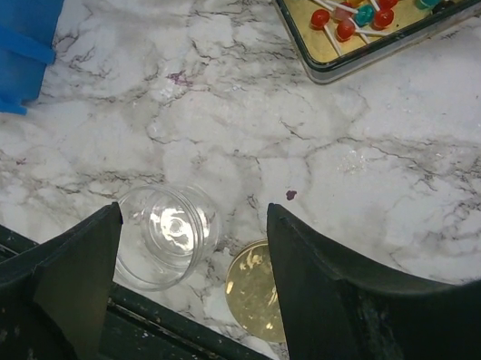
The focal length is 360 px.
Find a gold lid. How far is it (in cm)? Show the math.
Location: (250, 287)
Opposite edges: (243, 250), (259, 338)
Apparent span = √((259 − 243)² + (338 − 250)²) = 89 px
Actual span ≈ 7.4 cm
Depth = focal length × actual span / apparent span = 360 × 7.4 / 89 = 29.9 cm
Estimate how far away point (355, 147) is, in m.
0.286
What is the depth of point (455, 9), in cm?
22.3
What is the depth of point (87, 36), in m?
0.366
